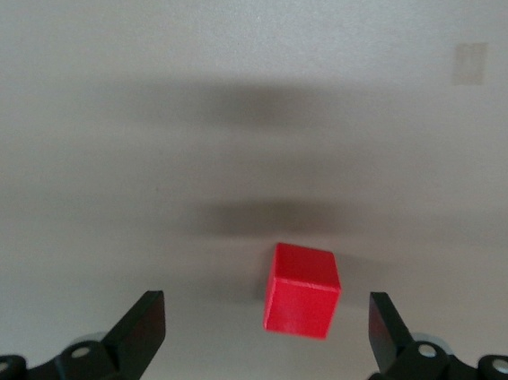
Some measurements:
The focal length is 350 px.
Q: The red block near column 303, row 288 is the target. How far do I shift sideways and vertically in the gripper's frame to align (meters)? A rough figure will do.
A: 0.02m right, 0.03m down.
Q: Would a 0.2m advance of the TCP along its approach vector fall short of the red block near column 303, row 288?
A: No.
